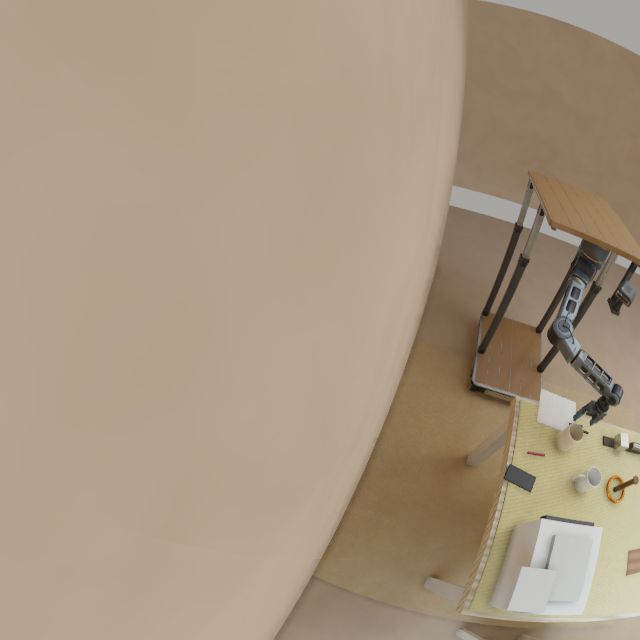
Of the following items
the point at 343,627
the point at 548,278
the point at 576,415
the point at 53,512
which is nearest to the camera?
the point at 53,512

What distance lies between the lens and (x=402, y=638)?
0.94 m

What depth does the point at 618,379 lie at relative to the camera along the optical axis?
5.846 ft

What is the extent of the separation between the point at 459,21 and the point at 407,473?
2.23 m

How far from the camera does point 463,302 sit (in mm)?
2540

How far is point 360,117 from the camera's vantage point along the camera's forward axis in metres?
0.15

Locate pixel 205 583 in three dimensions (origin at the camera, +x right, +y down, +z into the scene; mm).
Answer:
(-75, 172, 135)

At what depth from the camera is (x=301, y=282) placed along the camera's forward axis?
14.9cm

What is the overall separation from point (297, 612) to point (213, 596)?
1686 millimetres

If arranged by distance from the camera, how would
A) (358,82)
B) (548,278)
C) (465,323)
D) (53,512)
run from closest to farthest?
(53,512) < (358,82) < (465,323) < (548,278)

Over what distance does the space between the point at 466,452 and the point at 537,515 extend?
0.90 metres

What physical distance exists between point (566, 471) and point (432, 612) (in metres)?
1.06

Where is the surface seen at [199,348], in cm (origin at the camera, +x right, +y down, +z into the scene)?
(-3.9, 0.9, 9.3)

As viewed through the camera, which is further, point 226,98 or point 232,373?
point 232,373

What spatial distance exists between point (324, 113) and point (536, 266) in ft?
12.20

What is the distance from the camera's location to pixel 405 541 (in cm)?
134.4

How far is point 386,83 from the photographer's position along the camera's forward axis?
6.83 inches

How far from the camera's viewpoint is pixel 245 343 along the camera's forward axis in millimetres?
118

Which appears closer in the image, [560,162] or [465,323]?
[465,323]

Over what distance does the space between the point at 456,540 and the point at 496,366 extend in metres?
1.21

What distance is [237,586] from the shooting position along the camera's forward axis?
0.19 metres

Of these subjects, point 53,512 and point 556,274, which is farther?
point 556,274

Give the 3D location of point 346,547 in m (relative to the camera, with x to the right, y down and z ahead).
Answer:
(0.147, 1.265, 1.356)
